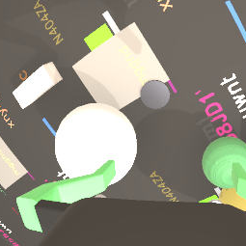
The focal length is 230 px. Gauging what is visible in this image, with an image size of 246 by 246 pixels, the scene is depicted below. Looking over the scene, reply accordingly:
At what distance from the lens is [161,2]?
0.16 m

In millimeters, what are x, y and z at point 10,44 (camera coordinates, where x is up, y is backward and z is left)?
(76, -208, 115)

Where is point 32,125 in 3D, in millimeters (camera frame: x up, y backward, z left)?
(-2, -238, 97)

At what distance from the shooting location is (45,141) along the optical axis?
0.794 ft

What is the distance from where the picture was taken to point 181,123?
200 mm

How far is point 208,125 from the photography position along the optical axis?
19.5 centimetres

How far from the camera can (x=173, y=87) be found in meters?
0.19

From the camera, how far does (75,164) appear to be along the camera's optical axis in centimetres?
15.9

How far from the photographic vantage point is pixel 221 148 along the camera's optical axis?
16.7 centimetres

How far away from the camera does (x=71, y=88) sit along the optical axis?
8.30 inches

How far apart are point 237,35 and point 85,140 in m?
0.14

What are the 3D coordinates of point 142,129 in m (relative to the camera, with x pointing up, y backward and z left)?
(-0.006, -0.211, -0.017)

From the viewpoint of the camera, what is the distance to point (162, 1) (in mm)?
164
